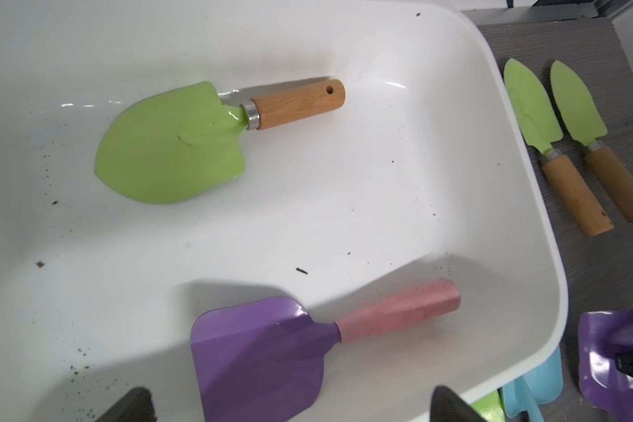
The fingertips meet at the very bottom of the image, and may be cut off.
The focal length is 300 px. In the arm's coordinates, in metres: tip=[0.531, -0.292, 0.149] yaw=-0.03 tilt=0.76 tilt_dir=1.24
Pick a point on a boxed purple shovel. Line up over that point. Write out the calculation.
Boxed purple shovel: at (254, 369)
Where the gripper would land: (241, 362)
Gap right in the picture ≈ 0.008 m
Gap up in the picture ≈ -0.005 m
Picture right, in the arm's axes = (cos(yaw), sin(yaw)) = (cos(-0.03), sin(-0.03)) = (1.000, -0.030)
Picture up, in the arm's axes = (-sin(yaw), cos(yaw)) = (0.030, 1.000)
Move = gap right × picture right + gap up × picture up = 0.008 × (1.000, -0.030) + (-0.005) × (0.030, 1.000) = (0.008, -0.005) m
Target = tip + move = (0.531, -0.292) + (0.008, -0.005) = (0.539, -0.297) m
Distance to move = √(0.008² + (-0.005)²) = 0.009 m
Already lined up (within 0.02 m)? 0.009 < 0.02, so yes
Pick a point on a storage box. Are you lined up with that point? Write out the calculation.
Storage box: at (357, 201)
Where the gripper would land: (241, 362)
Gap right in the picture ≈ 0.093 m
Gap up in the picture ≈ 0.113 m
Picture right, in the arm's axes = (cos(yaw), sin(yaw)) = (cos(-0.03), sin(-0.03)) = (1.000, -0.030)
Picture up, in the arm's axes = (-sin(yaw), cos(yaw)) = (0.030, 1.000)
Move = gap right × picture right + gap up × picture up = 0.093 × (1.000, -0.030) + 0.113 × (0.030, 1.000) = (0.096, 0.110) m
Target = tip + move = (0.531, -0.292) + (0.096, 0.110) = (0.627, -0.182) m
Distance to move = √(0.096² + 0.110²) = 0.146 m
Lined up (within 0.02 m)? 0.146 ≥ 0.02, so no
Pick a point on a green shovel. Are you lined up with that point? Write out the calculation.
Green shovel: at (172, 151)
Where the gripper would land: (241, 362)
Gap right in the picture ≈ -0.052 m
Gap up in the picture ≈ 0.127 m
Picture right, in the arm's axes = (cos(yaw), sin(yaw)) = (cos(-0.03), sin(-0.03)) = (1.000, -0.030)
Picture up, in the arm's axes = (-sin(yaw), cos(yaw)) = (0.030, 1.000)
Move = gap right × picture right + gap up × picture up = -0.052 × (1.000, -0.030) + 0.127 × (0.030, 1.000) = (-0.048, 0.129) m
Target = tip + move = (0.531, -0.292) + (-0.048, 0.129) = (0.483, -0.163) m
Distance to move = √((-0.048)² + 0.129²) = 0.138 m
Lined up (within 0.02 m)? 0.138 ≥ 0.02, so no
